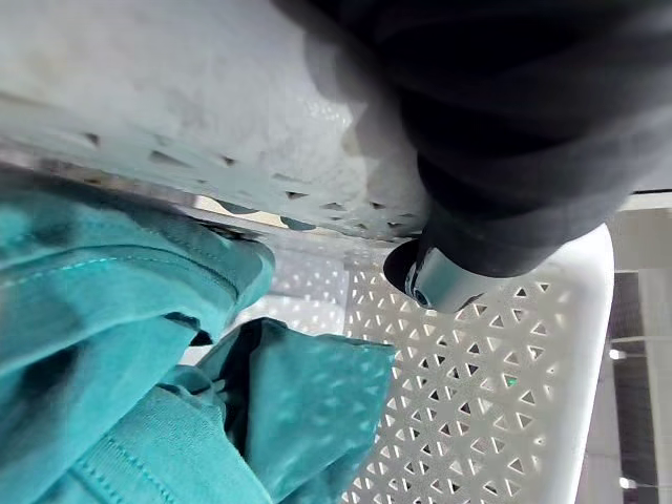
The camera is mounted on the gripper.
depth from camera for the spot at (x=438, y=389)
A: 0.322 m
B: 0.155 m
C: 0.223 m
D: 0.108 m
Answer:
B
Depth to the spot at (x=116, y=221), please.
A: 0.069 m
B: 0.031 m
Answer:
A
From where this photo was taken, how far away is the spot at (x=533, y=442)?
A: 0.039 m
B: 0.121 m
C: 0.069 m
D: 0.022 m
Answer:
B
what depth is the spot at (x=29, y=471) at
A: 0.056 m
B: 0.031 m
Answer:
A
